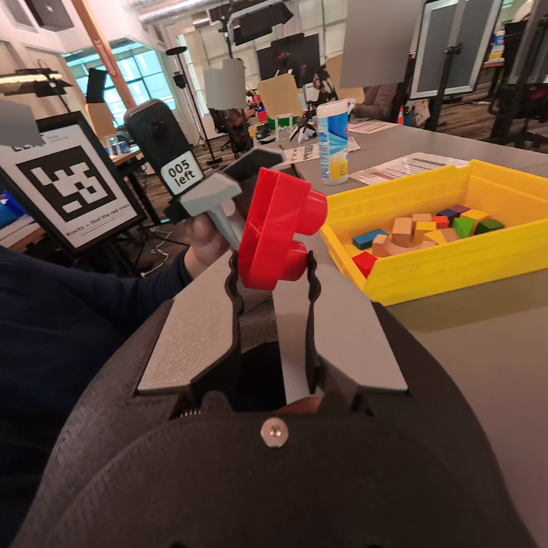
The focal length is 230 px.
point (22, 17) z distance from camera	148.3 inches
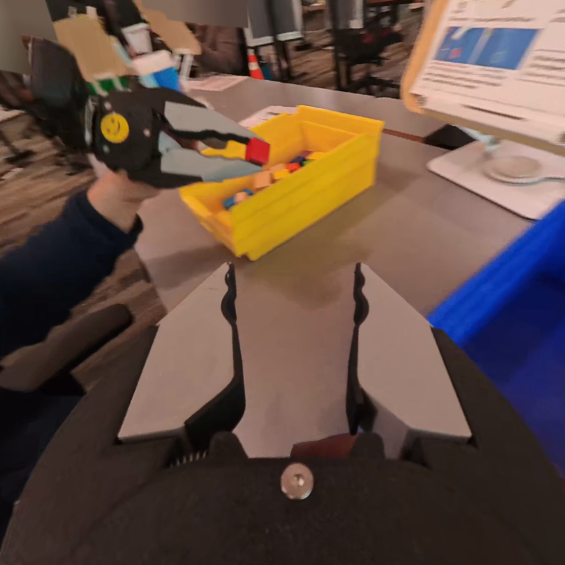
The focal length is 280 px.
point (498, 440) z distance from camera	2.2 inches
